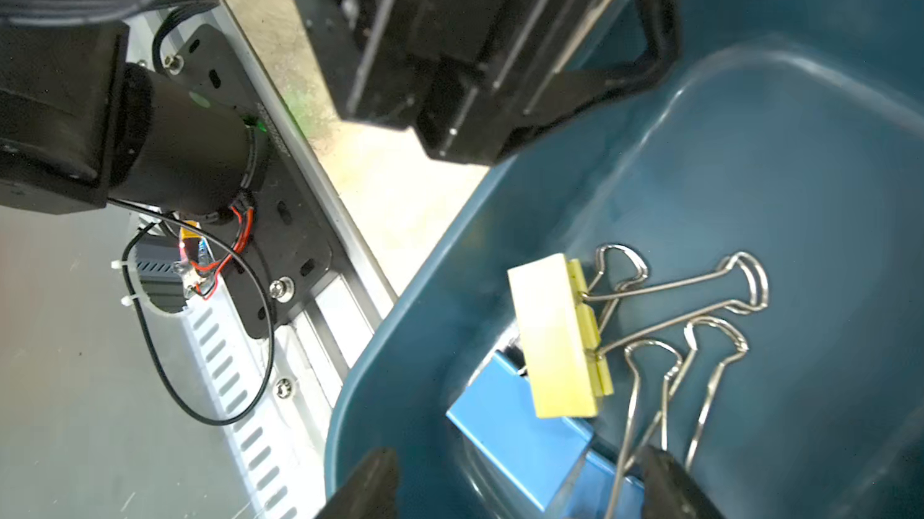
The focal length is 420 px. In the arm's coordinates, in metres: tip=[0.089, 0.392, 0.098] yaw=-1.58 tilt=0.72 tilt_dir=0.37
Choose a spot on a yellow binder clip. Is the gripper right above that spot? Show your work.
Yellow binder clip: pixel (558, 348)
Where the gripper would land: (577, 418)
Offset right in the picture ≈ -0.002 m
Offset up in the picture ≈ 0.025 m
Picture right, in the arm's axes = (cos(yaw), sin(yaw)) = (cos(-1.58), sin(-1.58)) = (-0.009, -1.000)
Picture up, in the arm's axes = (-sin(yaw), cos(yaw)) = (1.000, -0.009)
Move = offset right × picture right + offset up × picture up = -0.002 × (-0.009, -1.000) + 0.025 × (1.000, -0.009) = (0.025, 0.002) m
Goal = tip + move = (0.089, 0.392) + (0.025, 0.002) = (0.114, 0.394) m
Length of the move = √(0.025² + 0.002²) = 0.025 m
Lined up (within 0.02 m)? 0.025 ≥ 0.02, so no
